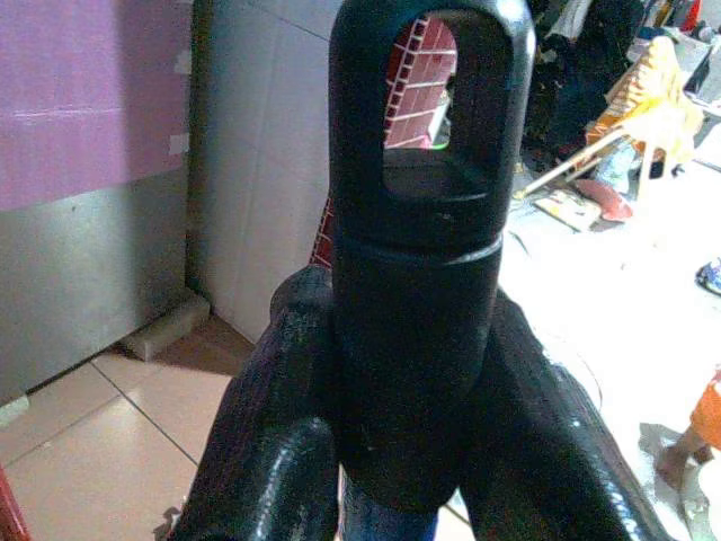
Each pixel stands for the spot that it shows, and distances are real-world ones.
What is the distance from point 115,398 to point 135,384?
4.8cm

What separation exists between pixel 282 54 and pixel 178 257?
484mm

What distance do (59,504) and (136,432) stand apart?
16.5cm

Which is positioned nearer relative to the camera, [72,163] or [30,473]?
[72,163]

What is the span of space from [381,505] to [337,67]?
70 millimetres

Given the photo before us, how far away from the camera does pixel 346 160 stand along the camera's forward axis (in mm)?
60

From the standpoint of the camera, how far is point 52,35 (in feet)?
1.892

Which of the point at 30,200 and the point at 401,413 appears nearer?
the point at 401,413

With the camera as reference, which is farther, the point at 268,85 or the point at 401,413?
the point at 268,85

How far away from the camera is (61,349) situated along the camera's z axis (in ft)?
2.818

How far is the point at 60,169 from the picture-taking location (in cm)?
66.8

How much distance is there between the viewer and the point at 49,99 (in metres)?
0.608

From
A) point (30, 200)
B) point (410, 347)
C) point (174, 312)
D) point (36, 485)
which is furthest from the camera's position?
point (174, 312)

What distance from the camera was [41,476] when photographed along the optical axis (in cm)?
82.8

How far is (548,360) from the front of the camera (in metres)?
0.066

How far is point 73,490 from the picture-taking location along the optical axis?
82.5cm

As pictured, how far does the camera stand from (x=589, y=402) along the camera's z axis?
6.2cm

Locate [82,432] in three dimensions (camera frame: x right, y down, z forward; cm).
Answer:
(-54.7, 33.3, 90.0)

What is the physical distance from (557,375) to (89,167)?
31.42 inches

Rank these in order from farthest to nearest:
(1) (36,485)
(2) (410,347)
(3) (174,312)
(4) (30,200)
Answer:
(3) (174,312), (1) (36,485), (4) (30,200), (2) (410,347)

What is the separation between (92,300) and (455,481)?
0.945 metres

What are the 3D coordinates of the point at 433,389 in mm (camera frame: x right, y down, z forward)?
(10, 18, 64)

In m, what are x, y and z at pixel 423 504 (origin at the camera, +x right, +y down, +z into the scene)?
(0.011, 0.041, 0.078)
